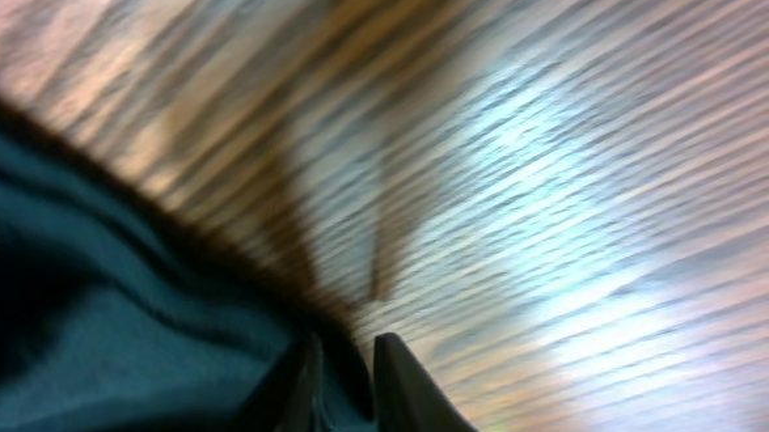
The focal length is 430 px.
- How far away from the fingertips is the gathered black fabric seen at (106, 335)? Report lengths in centimeters. Reply in plain English.
- My estimate: 5.6 centimeters.
